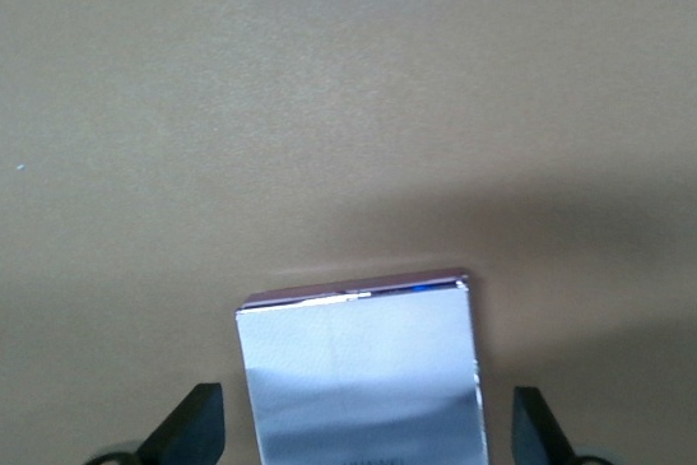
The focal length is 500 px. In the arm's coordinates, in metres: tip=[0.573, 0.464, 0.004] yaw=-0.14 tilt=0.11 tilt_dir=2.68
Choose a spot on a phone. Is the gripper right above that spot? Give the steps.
Phone: pixel (362, 409)
Going straight down, the gripper lands at: (373, 399)
Error right in the picture ≈ -0.002 m
Error up in the picture ≈ 0.001 m
Picture right, in the arm's axes = (cos(yaw), sin(yaw)) = (cos(-0.14), sin(-0.14)) = (0.990, -0.140)
Picture up, in the arm's axes = (-sin(yaw), cos(yaw)) = (0.140, 0.990)
Move = error right × picture right + error up × picture up = -0.002 × (0.990, -0.140) + 0.001 × (0.140, 0.990) = (-0.002, 0.001) m
New position = tip + move = (0.573, 0.464) + (-0.002, 0.001) = (0.571, 0.465) m
Distance to move = √((-0.002)² + 0.001²) = 0.002 m
Lined up (within 0.02 m)? 0.002 < 0.02, so yes
